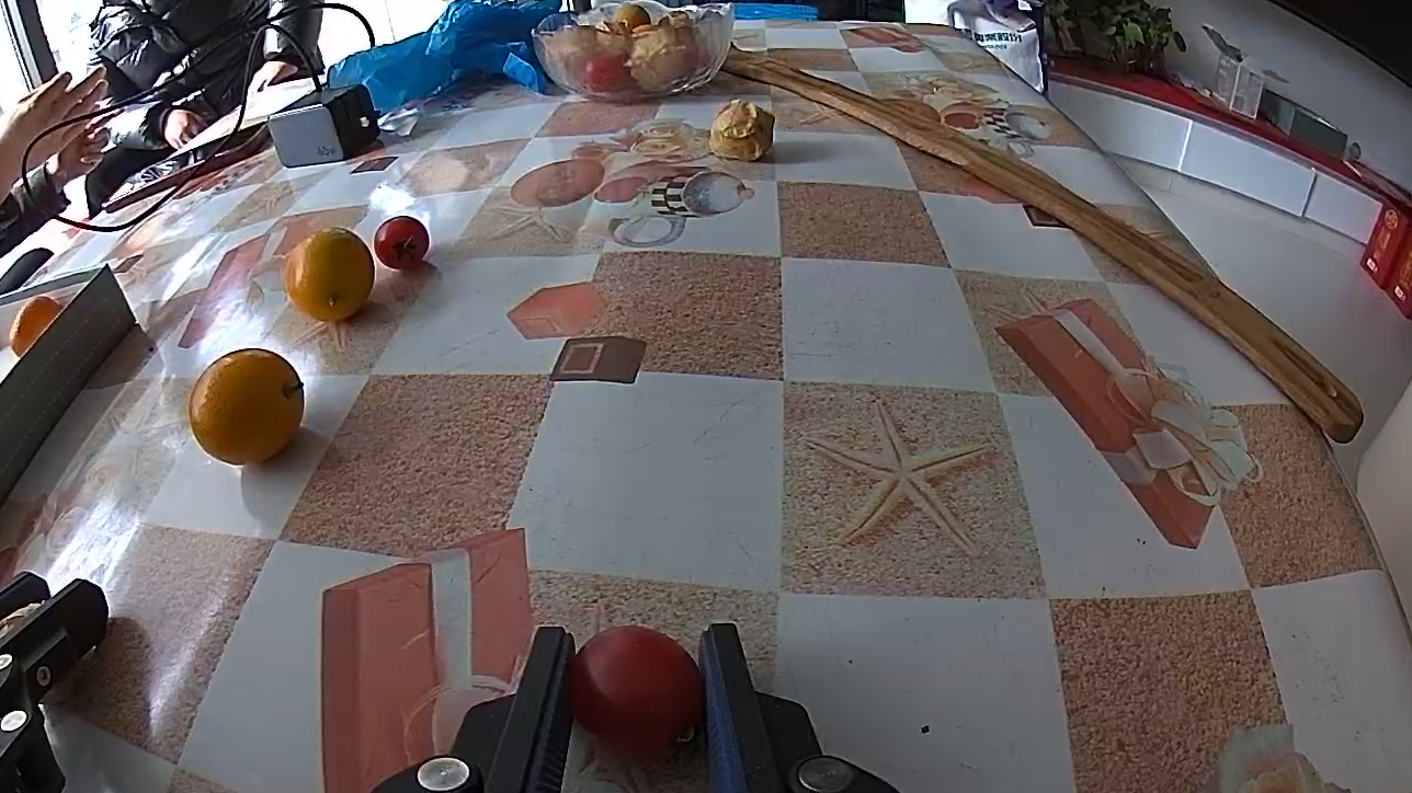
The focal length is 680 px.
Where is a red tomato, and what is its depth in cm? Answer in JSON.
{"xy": [636, 689], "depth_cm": 10.3}
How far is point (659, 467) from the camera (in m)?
0.165
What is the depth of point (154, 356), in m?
0.234
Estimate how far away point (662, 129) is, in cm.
31.8
